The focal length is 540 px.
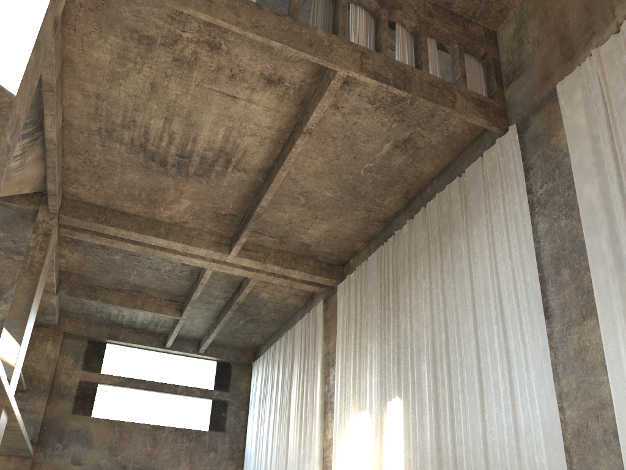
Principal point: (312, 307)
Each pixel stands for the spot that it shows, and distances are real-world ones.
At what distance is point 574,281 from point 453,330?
9.12 feet

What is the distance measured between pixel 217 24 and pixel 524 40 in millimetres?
6053

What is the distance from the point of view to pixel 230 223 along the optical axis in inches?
582

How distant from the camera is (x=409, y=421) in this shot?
37.2 ft

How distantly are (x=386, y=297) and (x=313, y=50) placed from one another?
20.4ft

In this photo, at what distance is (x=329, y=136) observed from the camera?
11.5 metres

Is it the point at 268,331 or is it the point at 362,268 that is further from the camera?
the point at 268,331

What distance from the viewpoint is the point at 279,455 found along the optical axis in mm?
18366

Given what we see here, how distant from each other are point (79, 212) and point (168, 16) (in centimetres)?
664

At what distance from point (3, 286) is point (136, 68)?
33.7 feet

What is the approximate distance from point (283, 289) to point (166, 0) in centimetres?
1112

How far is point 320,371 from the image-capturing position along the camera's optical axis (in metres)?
16.4

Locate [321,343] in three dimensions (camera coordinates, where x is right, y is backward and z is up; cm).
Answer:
(28, -1679, -112)

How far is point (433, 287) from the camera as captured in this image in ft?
37.8

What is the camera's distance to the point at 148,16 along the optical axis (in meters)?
9.06

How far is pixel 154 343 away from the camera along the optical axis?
22858 millimetres

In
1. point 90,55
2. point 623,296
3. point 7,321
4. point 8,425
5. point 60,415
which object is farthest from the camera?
point 60,415

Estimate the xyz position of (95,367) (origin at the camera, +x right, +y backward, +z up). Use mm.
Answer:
(-8869, -21864, -2430)

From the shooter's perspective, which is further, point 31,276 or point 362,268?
point 362,268

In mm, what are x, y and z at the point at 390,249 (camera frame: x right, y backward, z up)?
(1983, -13669, 1483)

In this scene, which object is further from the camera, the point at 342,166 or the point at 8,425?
the point at 8,425

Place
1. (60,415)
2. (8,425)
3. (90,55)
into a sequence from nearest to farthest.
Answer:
(90,55) → (8,425) → (60,415)

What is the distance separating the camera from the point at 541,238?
9001 millimetres
